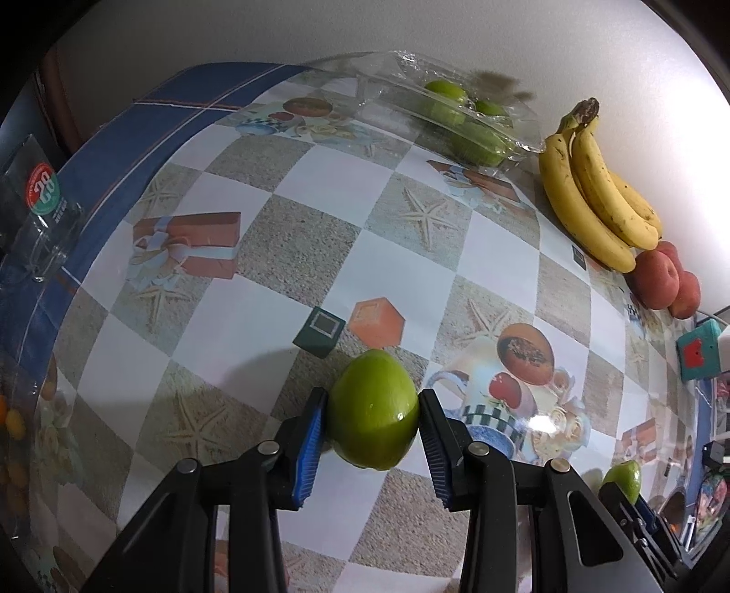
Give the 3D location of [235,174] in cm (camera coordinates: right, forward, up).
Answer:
(-10.0, 17.0, 10.9)

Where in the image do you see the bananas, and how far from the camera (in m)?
(593, 196), 0.186 m

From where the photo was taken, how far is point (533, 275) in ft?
0.616

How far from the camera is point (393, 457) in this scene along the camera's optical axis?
0.321 ft

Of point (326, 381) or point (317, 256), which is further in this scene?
point (317, 256)

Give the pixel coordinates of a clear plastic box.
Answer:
(456, 123)

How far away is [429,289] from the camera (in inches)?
6.61

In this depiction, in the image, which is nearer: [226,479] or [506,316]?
[226,479]

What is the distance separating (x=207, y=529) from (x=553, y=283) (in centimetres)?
25.2

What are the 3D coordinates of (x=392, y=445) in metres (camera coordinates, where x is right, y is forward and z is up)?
(0.008, 0.096, -0.046)

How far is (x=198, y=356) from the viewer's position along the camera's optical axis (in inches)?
5.20

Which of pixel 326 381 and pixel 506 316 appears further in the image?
pixel 506 316

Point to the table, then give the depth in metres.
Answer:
(320, 237), 0.166 metres

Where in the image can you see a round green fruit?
(372, 411)

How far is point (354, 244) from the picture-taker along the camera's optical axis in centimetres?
16.9

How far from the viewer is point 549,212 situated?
22.5 centimetres

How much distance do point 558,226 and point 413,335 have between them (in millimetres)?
202

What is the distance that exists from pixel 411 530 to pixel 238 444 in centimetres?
10.3

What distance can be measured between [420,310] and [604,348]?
180 millimetres

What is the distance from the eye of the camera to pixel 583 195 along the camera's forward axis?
195mm

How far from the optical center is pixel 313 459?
0.083 m
